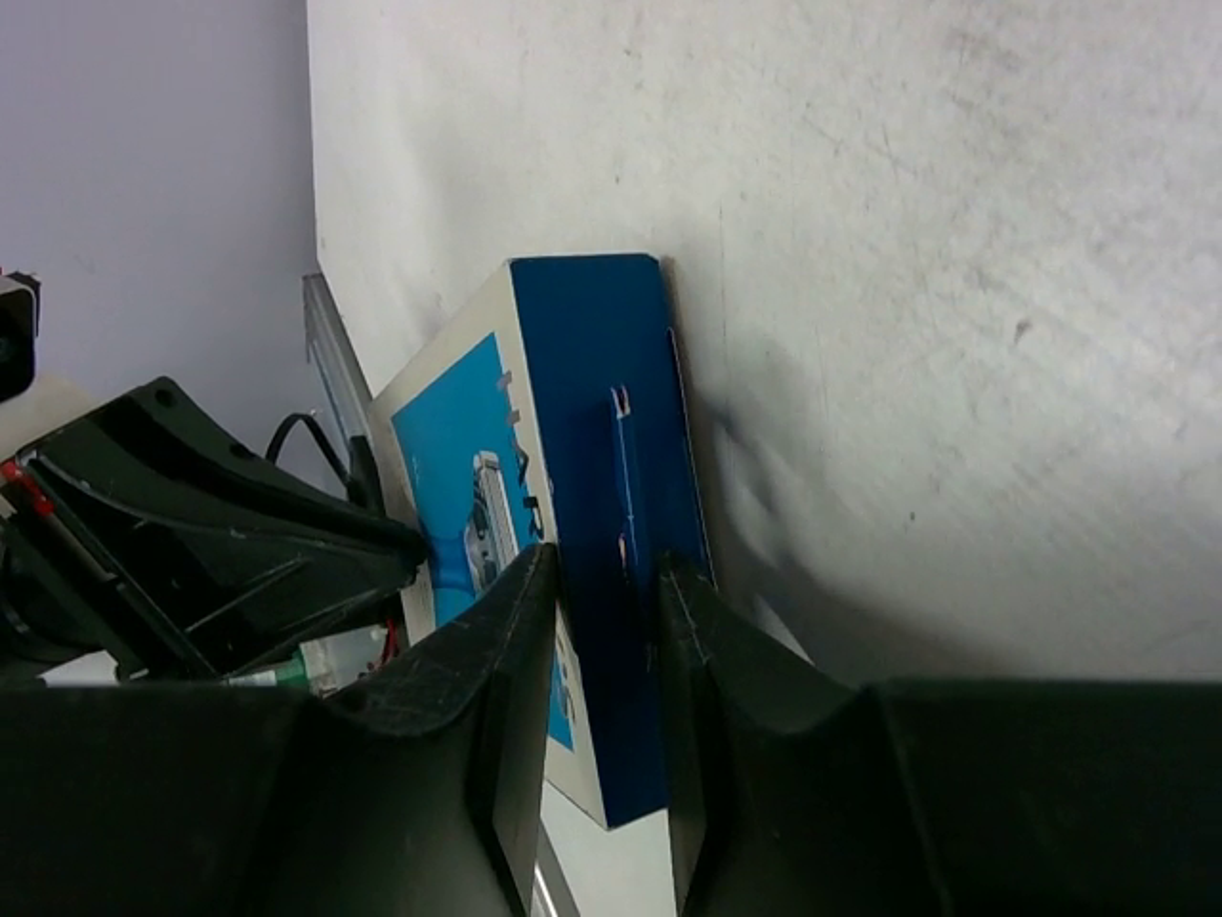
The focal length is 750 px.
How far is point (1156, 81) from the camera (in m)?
0.08
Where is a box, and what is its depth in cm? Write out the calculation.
Pixel: (531, 428)
Edge pixels: (505, 263), (588, 813)
Apparent span = √((588 − 505)² + (813 − 263)²) = 556 px
Real span ≈ 11.2 cm
Distance from the camera = focal length × real span ÷ apparent span = 750 × 11.2 ÷ 556 = 15.1 cm
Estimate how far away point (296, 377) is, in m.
0.68
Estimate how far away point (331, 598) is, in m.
0.26
